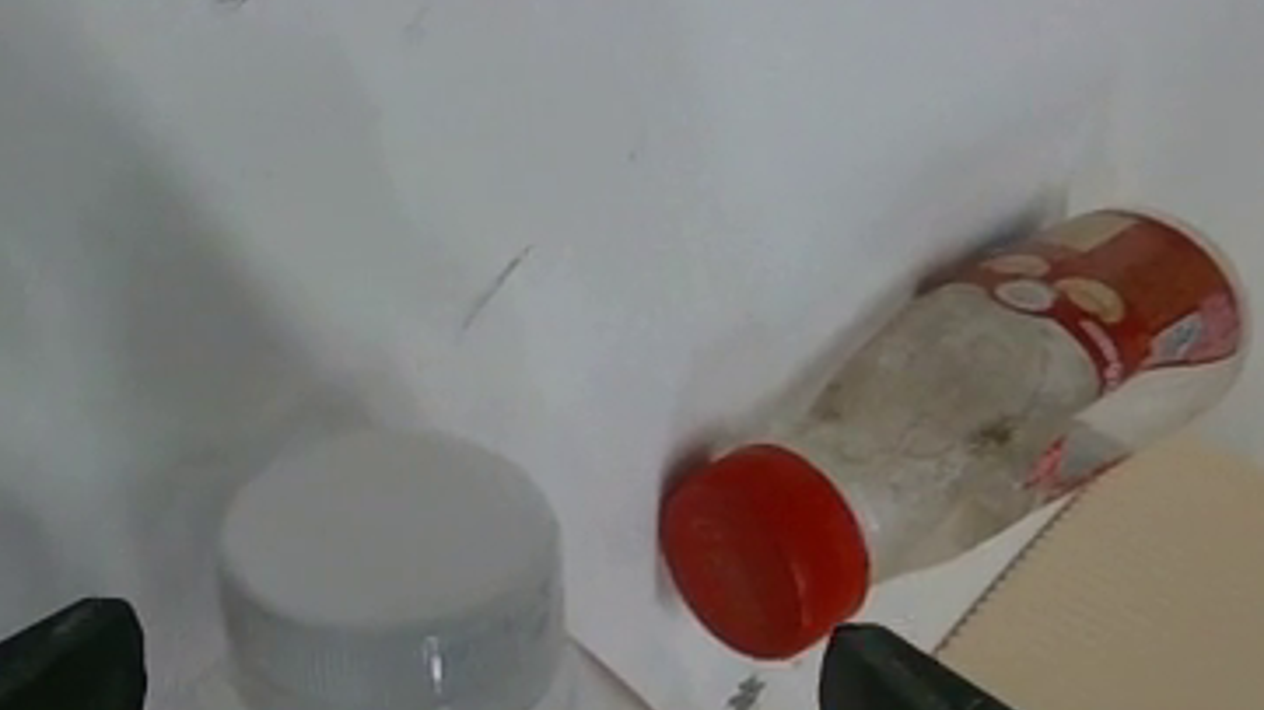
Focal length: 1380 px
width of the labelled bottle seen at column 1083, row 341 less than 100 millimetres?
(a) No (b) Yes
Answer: b
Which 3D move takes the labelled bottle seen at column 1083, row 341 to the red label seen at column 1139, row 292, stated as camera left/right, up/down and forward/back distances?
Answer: 17 millimetres to the right, 12 millimetres up, 12 millimetres forward.
